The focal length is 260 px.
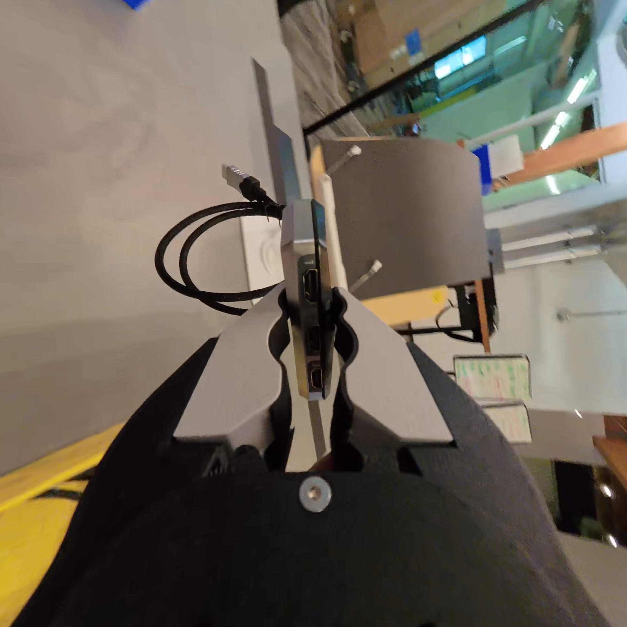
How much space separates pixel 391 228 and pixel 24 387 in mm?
529

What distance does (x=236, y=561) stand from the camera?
42 millimetres

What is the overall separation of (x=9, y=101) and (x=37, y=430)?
32.0cm

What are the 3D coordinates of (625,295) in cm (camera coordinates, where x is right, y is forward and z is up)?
(388.8, 327.8, 23.0)

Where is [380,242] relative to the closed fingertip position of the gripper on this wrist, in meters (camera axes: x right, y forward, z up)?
(0.122, 0.326, 0.116)

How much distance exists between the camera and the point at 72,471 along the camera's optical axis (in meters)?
0.191

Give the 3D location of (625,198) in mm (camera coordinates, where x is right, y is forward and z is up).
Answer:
(3277, 2763, 1206)

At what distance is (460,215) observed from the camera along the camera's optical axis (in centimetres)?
55.4

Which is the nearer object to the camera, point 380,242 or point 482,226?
point 380,242

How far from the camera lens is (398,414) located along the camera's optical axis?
0.226 feet

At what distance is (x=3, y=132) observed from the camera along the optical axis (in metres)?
0.251

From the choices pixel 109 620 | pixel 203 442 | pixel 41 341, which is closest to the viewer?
pixel 109 620

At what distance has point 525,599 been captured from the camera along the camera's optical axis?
0.038m

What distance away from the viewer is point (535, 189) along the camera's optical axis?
3.320 metres

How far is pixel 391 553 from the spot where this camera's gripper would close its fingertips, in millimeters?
123

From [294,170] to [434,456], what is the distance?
760 mm

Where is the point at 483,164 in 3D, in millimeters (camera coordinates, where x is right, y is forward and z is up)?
(911, 1411, 798)

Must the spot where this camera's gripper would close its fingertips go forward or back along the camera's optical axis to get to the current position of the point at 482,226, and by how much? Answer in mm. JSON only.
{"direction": "forward", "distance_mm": 468}

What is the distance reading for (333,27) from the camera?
10.179 ft

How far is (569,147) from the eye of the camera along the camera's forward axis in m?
2.001

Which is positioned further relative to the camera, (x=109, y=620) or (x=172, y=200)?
(x=172, y=200)

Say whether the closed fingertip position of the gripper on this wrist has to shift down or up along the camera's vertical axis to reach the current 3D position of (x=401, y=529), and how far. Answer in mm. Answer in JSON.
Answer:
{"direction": "down", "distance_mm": 52}

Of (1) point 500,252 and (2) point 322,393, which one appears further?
(1) point 500,252

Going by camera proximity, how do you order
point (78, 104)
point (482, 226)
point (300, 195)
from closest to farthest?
1. point (78, 104)
2. point (482, 226)
3. point (300, 195)

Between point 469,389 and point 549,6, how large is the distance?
4945 mm

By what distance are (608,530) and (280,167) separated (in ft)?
27.565

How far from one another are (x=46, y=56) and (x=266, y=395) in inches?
18.14
